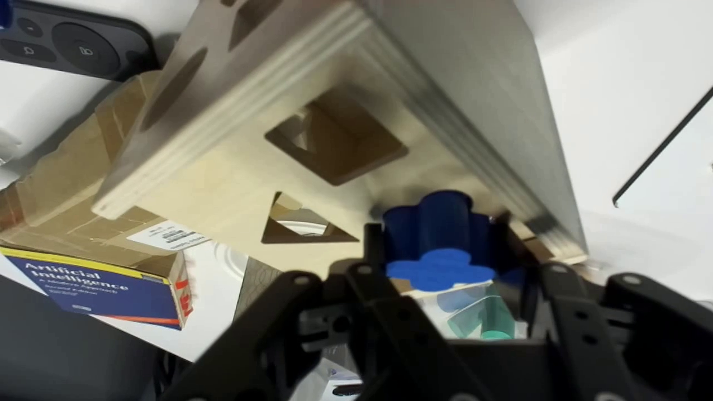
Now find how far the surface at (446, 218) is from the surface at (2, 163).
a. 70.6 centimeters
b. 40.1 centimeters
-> b
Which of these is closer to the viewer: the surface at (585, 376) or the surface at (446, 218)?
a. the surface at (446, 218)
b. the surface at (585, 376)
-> b
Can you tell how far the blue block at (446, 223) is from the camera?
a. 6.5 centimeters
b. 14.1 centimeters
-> b
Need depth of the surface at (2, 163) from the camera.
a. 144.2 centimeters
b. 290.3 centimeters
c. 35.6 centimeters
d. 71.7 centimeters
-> c
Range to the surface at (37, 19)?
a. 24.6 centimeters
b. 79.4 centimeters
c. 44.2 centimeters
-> a
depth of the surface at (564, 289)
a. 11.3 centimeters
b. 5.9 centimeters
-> a
